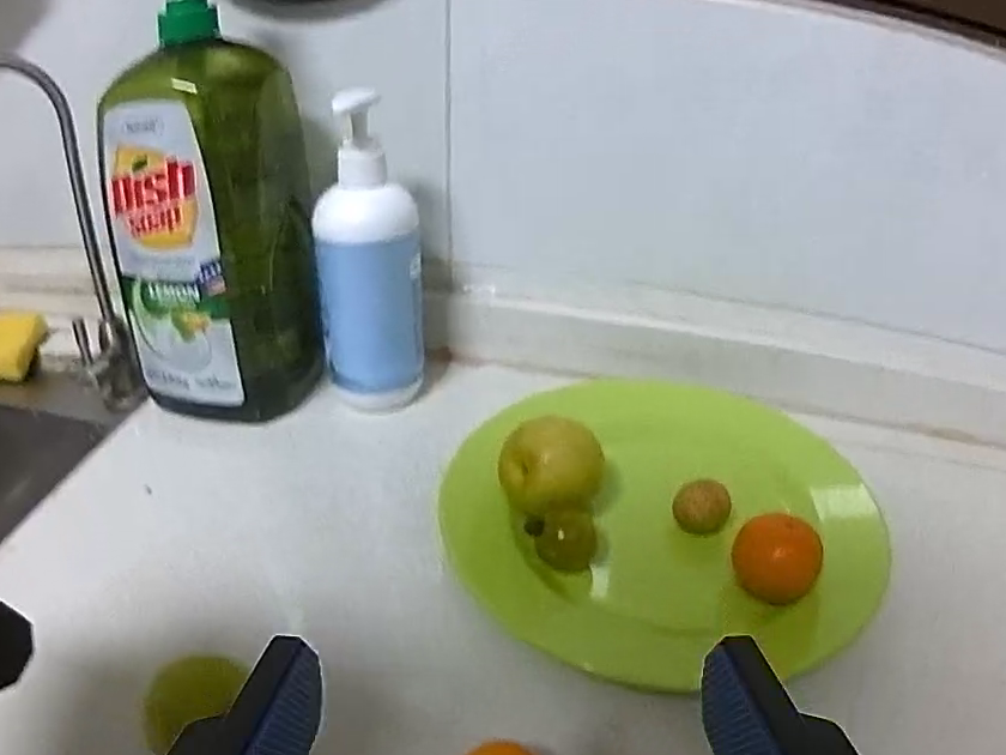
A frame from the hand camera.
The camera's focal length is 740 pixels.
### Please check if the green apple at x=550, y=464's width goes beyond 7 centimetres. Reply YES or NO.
NO

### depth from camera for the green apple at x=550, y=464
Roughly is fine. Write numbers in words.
thirty-four centimetres

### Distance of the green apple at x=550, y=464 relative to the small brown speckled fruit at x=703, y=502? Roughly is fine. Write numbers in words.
eight centimetres

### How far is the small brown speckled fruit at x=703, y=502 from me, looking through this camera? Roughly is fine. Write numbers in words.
thirty-four centimetres

